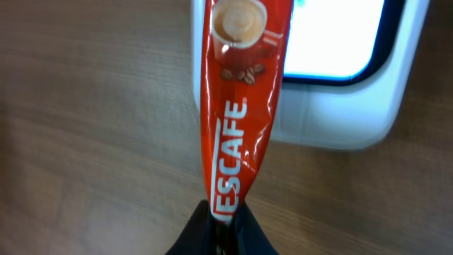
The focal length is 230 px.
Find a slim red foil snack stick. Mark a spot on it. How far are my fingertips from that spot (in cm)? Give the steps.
Where the fingertips would meet: at (223, 211), depth ~ 9.5 cm
Slim red foil snack stick: at (245, 31), depth ~ 6.9 cm
Ahead = object depth - fingertip depth = 6.9 - 9.5 = -2.6 cm
Right of the fingertips ~ 0.7 cm
Down from the fingertips ~ -6.3 cm
Distance = sqrt(ahead**2 + right**2 + down**2) = sqrt((-2.6)**2 + 0.7**2 + (-6.3)**2) = 6.9 cm
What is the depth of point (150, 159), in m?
0.185
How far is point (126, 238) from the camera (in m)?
0.189
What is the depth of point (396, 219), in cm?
13.3
